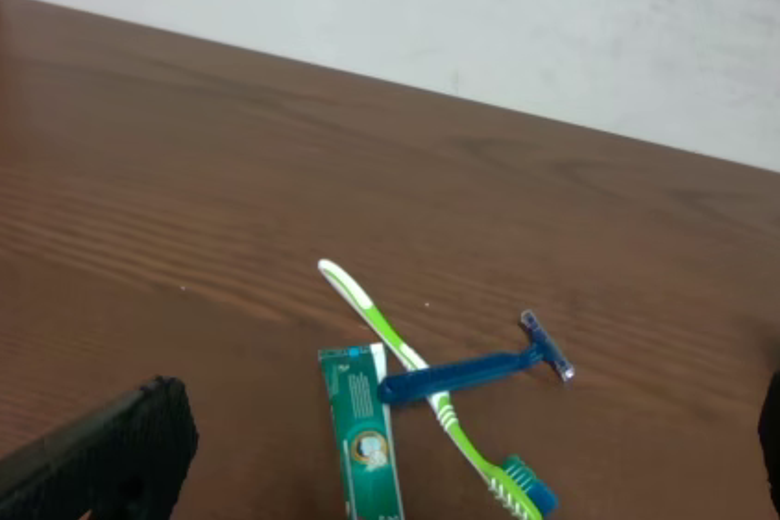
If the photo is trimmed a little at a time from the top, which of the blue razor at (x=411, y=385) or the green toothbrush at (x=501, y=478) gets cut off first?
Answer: The blue razor
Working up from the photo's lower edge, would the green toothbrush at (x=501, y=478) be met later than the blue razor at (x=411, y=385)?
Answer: No
